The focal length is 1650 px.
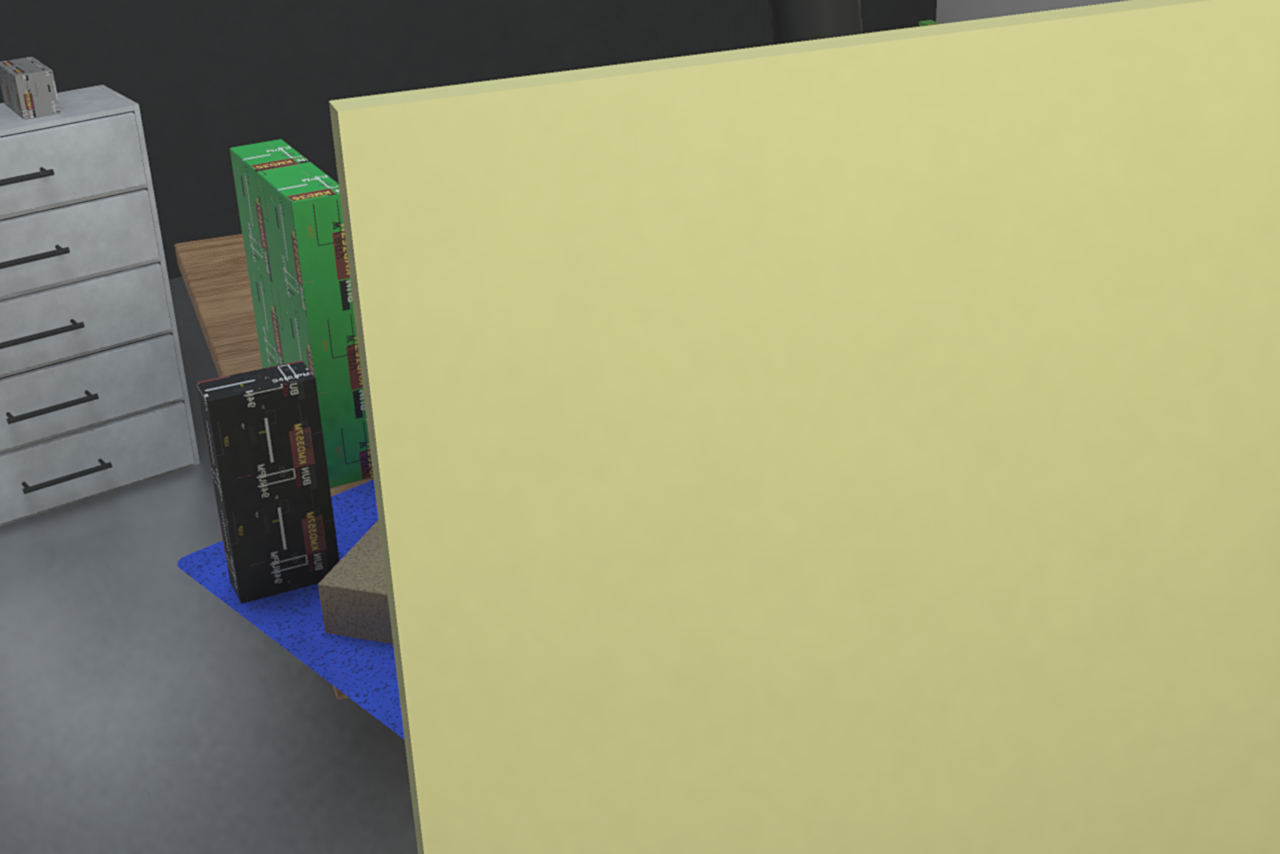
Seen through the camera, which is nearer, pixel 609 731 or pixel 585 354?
pixel 585 354

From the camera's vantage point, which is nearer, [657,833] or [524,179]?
[524,179]

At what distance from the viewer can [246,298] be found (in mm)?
2007

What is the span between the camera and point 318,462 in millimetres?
1359

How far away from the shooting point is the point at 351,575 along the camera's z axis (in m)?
1.323

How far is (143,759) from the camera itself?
233.9cm

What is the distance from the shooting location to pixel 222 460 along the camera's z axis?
1320 millimetres

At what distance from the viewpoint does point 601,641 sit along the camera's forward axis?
90.1 centimetres

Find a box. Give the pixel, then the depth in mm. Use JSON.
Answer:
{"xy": [304, 290], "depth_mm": 1470}

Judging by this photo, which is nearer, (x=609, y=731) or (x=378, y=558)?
(x=609, y=731)

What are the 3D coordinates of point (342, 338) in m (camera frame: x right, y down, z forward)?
(-0.272, -0.081, 1.505)

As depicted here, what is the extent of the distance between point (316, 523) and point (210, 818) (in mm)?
998

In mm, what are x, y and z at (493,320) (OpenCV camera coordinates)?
(-71, -52, 799)

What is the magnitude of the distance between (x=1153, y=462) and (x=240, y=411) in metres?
0.705

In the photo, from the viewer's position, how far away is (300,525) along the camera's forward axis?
137.4 centimetres

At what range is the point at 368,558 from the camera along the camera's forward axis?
134.6 centimetres

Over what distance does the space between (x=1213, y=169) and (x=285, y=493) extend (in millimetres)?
779

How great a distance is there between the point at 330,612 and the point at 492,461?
0.539 meters
